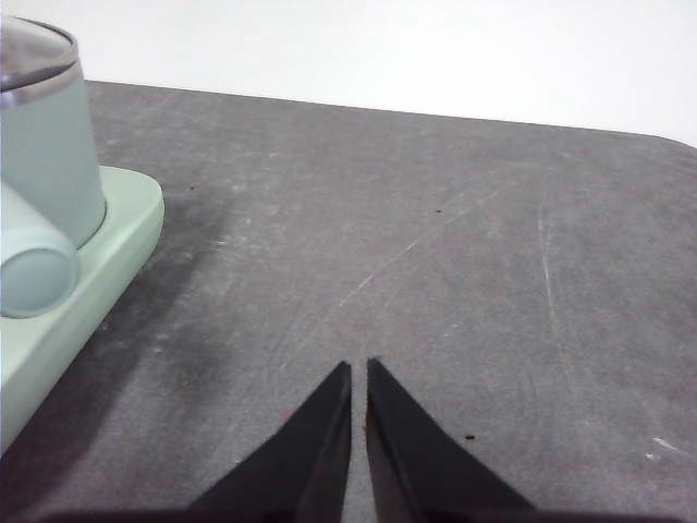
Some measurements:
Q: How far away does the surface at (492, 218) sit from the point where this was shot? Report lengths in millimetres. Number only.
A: 447
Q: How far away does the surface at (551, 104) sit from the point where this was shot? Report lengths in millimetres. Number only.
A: 675
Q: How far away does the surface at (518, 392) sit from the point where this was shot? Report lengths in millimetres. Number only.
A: 276
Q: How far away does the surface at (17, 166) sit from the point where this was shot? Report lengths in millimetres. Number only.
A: 212
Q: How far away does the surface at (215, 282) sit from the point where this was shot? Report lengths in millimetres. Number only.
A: 334
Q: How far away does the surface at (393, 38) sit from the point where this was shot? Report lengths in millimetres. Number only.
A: 640
